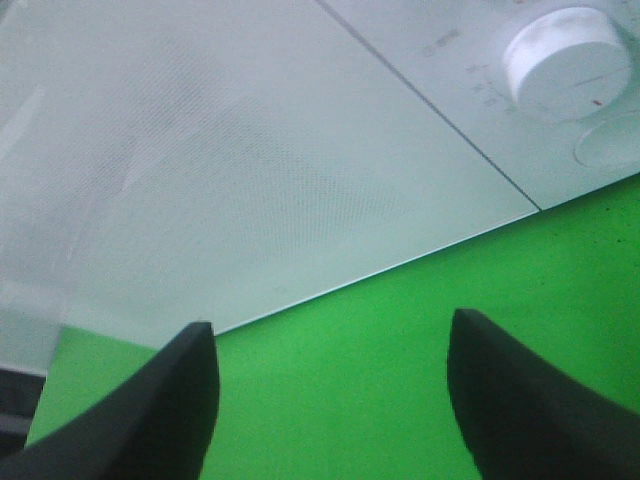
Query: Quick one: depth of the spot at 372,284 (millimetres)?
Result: Estimated at 343 millimetres.
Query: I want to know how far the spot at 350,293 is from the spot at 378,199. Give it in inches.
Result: About 4.8 inches.
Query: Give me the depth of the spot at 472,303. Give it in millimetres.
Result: Depth: 285 millimetres.
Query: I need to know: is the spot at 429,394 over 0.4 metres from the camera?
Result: No.
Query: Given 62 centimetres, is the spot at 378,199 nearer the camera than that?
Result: Yes.
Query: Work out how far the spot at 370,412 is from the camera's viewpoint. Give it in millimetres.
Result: Close to 302 millimetres.
